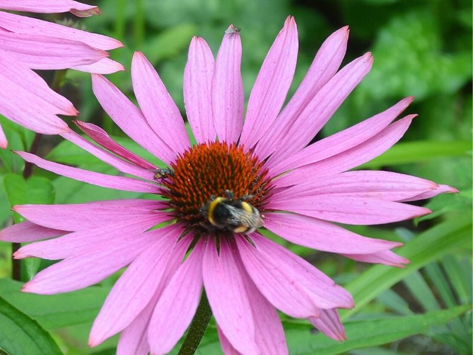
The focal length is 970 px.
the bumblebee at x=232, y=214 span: 1.7 centimeters
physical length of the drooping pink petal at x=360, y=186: 4.4 centimeters
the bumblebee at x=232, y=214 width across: 0.9 centimeters
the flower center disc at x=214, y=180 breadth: 3.0 centimeters
